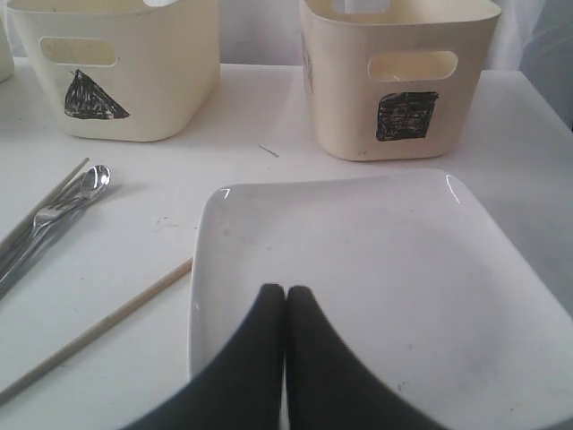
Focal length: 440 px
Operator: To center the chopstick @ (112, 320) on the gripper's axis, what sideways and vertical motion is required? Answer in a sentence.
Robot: Move 0.119 meters to the left and 0.119 meters down to align with the chopstick @ (112, 320).
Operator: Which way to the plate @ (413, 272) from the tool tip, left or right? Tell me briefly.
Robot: Right, I think.
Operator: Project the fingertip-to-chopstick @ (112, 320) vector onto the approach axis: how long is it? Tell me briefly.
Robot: Estimated 0.163 meters.
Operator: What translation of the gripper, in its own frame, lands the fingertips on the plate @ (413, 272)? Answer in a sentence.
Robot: The hand-frame displacement from the fingertips to the plate @ (413, 272) is 0.100 meters to the right, 0.101 meters down and 0.194 meters forward.
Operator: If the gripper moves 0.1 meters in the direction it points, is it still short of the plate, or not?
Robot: yes
